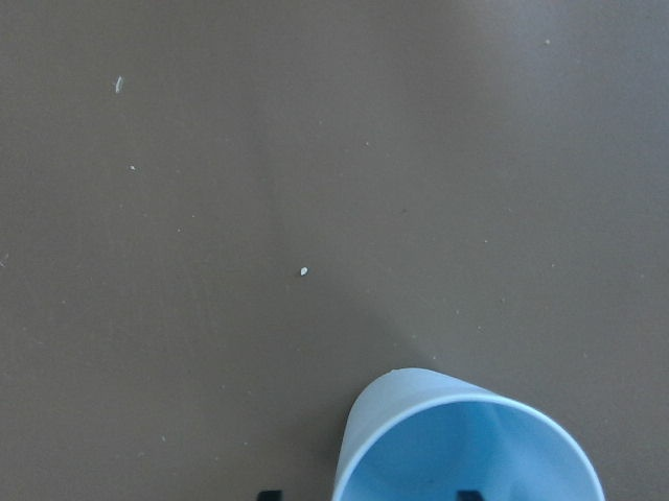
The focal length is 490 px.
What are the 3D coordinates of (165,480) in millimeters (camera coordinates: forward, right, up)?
(208, -73, -98)

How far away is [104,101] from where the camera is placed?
21.0 cm

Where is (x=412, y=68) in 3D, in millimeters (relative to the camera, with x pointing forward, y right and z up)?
(216, 34, 82)

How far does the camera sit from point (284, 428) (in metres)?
0.210

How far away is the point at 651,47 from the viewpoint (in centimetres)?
22.1

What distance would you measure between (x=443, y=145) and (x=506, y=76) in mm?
43

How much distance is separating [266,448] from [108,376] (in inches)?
2.93

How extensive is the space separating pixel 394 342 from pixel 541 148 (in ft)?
0.358

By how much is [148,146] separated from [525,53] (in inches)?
6.78

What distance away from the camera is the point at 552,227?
8.56 inches

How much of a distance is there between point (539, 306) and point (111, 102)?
0.208 m

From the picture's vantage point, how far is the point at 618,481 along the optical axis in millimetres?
216

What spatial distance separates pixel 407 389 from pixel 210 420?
0.087m

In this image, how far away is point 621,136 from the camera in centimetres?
22.0

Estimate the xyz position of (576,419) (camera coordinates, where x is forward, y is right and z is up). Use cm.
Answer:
(21.6, 10.7, -7.4)

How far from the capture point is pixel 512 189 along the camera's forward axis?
217 mm

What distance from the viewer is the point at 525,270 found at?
217 millimetres

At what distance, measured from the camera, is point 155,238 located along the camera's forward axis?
0.689 feet
